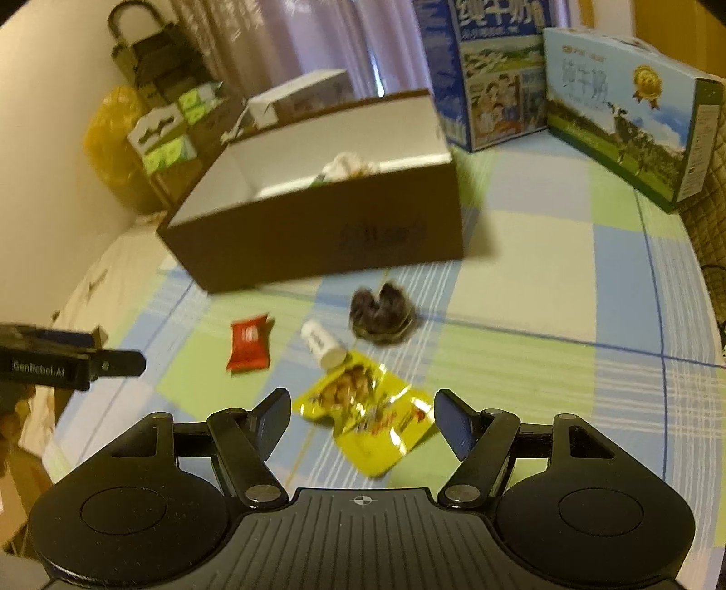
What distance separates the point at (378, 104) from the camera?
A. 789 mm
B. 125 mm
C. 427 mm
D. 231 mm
C

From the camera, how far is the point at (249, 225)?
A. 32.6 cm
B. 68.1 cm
A

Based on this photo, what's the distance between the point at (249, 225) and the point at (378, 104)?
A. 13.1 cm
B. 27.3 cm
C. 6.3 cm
B

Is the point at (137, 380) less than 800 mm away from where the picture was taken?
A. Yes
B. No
A

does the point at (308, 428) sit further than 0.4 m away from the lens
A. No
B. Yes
A

